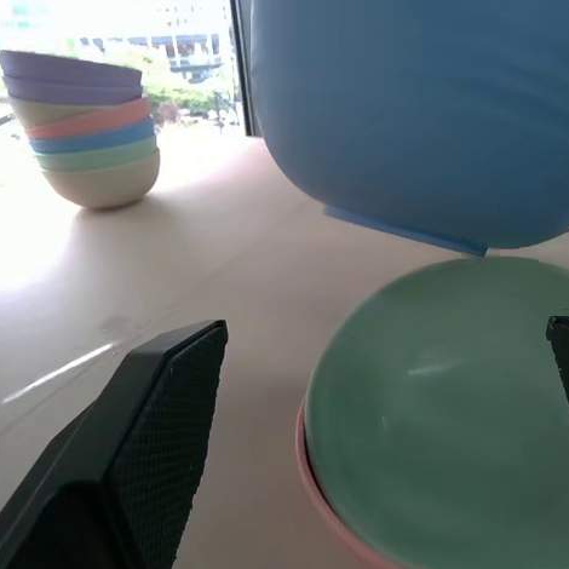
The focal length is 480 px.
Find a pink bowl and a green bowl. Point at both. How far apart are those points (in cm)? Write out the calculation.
Pink bowl: pixel (128, 114), depth ≈ 48.8 cm
Green bowl: pixel (122, 154), depth ≈ 49.4 cm
Gap across the image ≈ 4.0 cm
Depth gap = 49.4 - 48.8 = 0.6 cm
Distance = sqrt(gap across the image^2 + depth gap^2) = sqrt(4.0^2 + 0.6^2) = 4.0 cm
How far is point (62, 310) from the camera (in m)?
0.363
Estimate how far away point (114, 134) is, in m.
0.482
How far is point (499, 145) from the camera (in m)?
0.142
